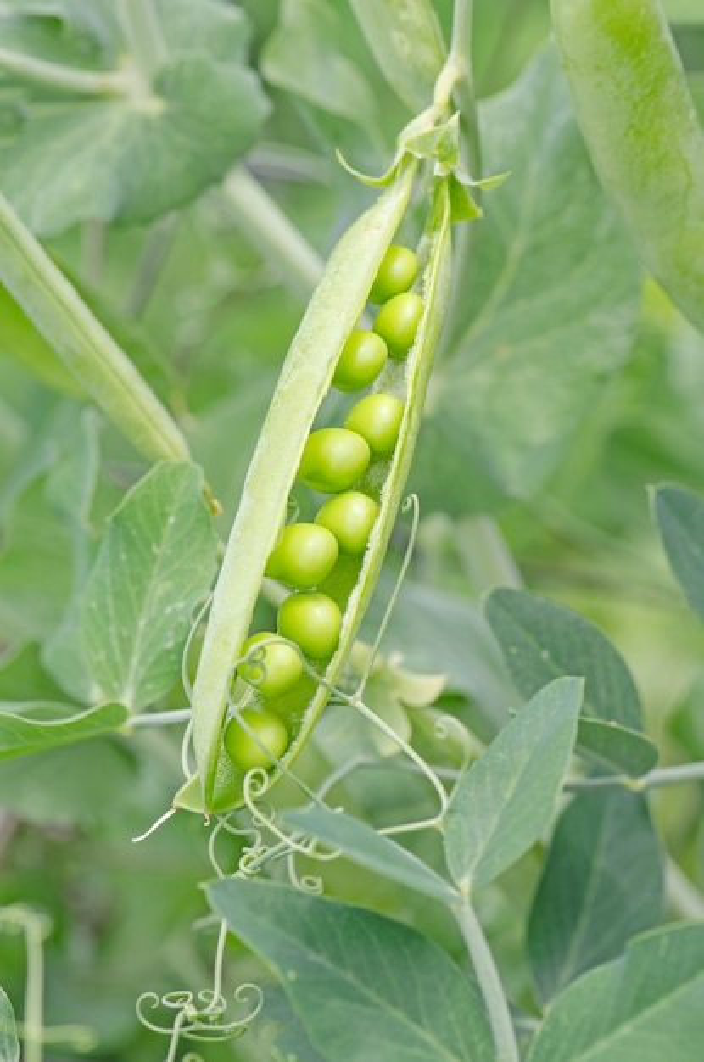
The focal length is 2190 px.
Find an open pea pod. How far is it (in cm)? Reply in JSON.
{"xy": [282, 475], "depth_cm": 26.8}
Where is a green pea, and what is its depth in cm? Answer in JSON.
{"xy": [302, 555], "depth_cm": 26.9}
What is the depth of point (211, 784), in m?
0.27
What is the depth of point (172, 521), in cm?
30.5
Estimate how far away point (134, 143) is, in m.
0.40
